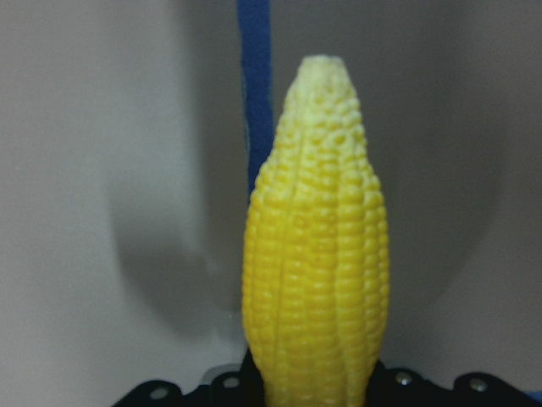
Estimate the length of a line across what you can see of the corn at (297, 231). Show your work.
Actual size: about 4.1 cm
Endpoints: (246, 231), (387, 231)
Size in pixels = 387 - 246 = 141 px
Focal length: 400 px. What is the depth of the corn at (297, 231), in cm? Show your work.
Depth = focal length * actual size / size in pixels = 400 * 4.1 / 141 = 11.6 cm
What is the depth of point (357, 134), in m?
0.11
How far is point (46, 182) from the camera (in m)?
0.15
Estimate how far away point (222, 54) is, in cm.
13.5
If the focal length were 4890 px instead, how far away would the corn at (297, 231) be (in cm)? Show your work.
Depth = focal length * actual size / size in pixels = 4890 * 4.1 / 141 = 142.2 cm
